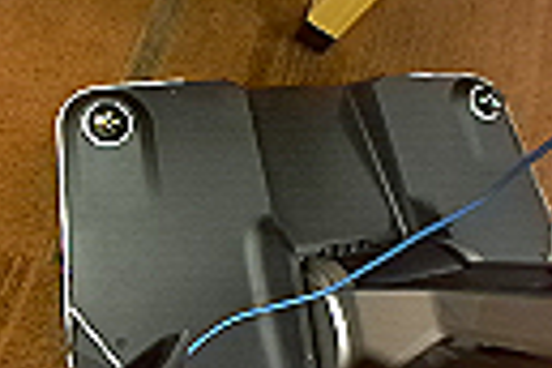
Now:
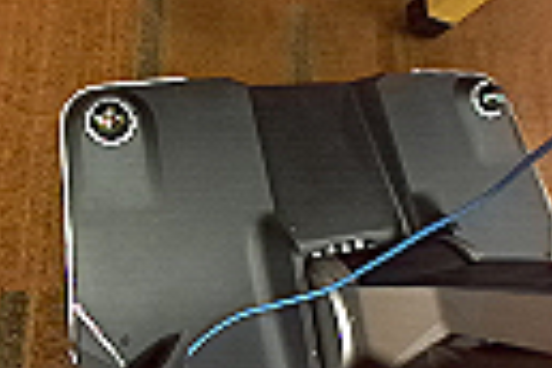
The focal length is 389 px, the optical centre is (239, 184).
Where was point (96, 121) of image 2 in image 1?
moved
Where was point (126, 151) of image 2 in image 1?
moved
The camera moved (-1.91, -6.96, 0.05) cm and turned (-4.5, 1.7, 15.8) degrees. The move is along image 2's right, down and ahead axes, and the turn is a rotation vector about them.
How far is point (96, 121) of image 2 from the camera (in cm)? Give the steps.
In image 1: it moved, so can't triangulate
Estimated depth ≈ 43.6 cm
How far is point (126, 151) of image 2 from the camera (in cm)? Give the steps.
In image 1: it moved, so can't triangulate
Estimated depth ≈ 43.6 cm
